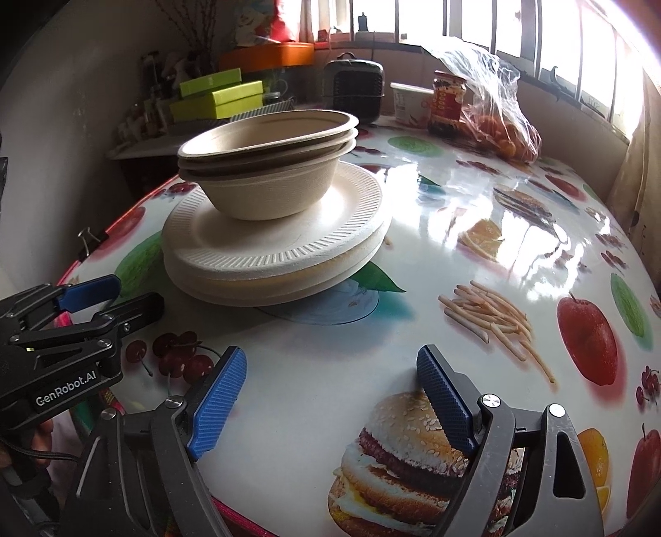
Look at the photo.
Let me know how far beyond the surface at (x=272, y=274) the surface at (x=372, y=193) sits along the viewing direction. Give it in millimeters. 55 millimeters
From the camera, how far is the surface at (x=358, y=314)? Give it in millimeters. 140 millimeters
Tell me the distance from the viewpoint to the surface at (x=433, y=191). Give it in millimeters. 235 millimeters
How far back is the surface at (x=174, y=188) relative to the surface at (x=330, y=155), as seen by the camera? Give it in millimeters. 137 millimeters
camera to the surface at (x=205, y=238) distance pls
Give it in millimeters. 162 millimeters
